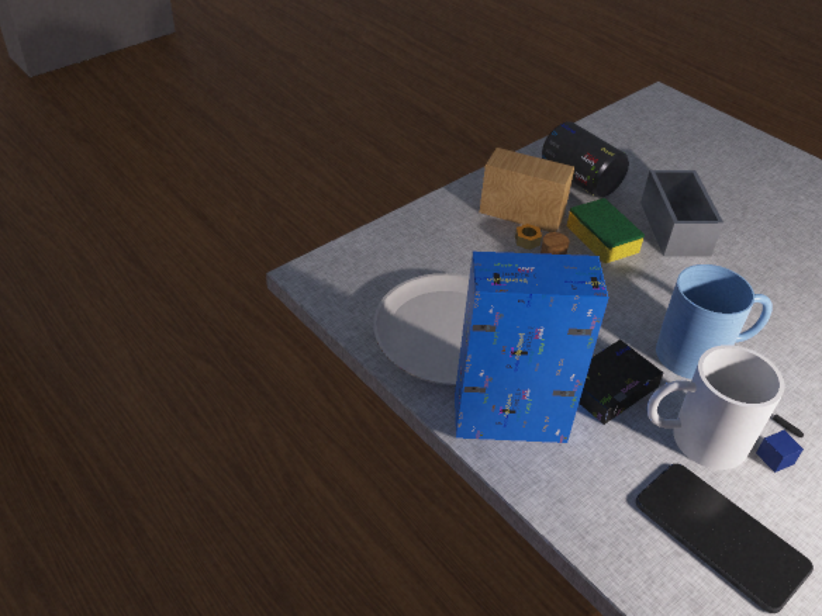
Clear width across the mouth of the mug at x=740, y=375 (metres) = 0.073
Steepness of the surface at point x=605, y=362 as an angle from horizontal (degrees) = 0
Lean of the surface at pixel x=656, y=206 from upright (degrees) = 1
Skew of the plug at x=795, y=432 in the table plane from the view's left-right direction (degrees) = 49
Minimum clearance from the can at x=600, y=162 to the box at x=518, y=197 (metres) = 0.045
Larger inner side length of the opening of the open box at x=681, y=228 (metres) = 0.109
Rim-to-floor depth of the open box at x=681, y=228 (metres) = 0.052
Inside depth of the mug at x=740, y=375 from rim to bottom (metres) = 0.103
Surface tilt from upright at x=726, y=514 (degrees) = 90
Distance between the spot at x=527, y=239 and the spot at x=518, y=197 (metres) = 0.064
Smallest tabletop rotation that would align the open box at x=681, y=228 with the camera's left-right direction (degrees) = 87
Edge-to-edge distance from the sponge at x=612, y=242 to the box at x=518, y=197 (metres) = 0.009
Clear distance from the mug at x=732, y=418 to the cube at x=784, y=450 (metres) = 0.007
